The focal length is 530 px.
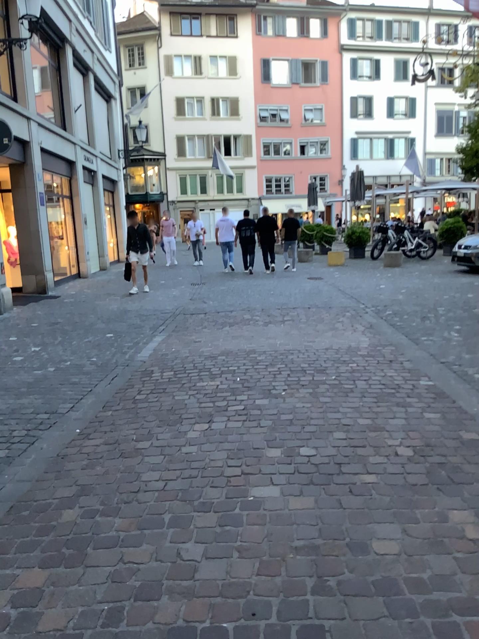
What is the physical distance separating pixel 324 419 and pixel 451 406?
91 centimetres

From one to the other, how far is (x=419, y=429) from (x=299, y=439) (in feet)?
2.44

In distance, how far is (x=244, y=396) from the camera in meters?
4.04

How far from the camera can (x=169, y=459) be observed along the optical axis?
118 inches

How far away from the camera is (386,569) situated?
191 centimetres

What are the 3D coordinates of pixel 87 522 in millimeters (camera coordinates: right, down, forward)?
(-677, 937, 2369)

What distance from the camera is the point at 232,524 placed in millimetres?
2262

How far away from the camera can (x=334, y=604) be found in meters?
1.75

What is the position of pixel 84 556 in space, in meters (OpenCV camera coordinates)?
(-0.61, 0.97, 2.10)

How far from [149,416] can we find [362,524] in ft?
6.31

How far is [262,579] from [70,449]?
1.77m

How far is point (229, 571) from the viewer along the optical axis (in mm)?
1950

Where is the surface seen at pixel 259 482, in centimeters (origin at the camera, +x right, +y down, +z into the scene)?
(10, 84, 263)

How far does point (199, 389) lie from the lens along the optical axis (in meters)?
4.31

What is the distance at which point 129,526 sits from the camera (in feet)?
7.54

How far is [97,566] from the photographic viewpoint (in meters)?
2.04
